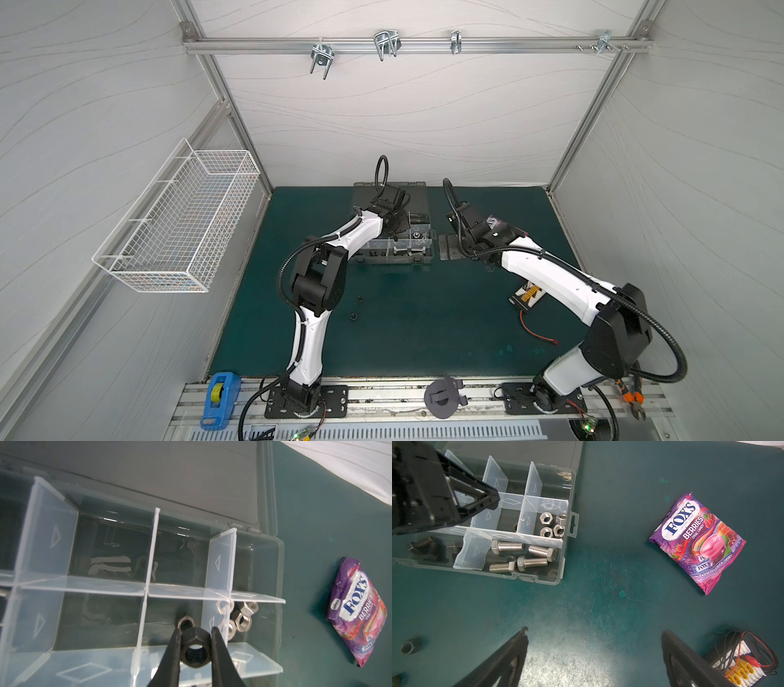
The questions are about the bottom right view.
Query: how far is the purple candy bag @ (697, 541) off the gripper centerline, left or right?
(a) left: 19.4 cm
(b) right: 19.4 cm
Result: b
